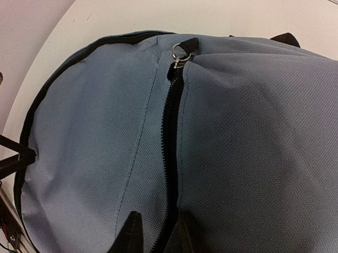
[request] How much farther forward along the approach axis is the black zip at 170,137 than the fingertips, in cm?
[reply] 4.1 centimeters.
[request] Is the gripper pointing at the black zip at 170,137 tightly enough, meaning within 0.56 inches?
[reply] No.
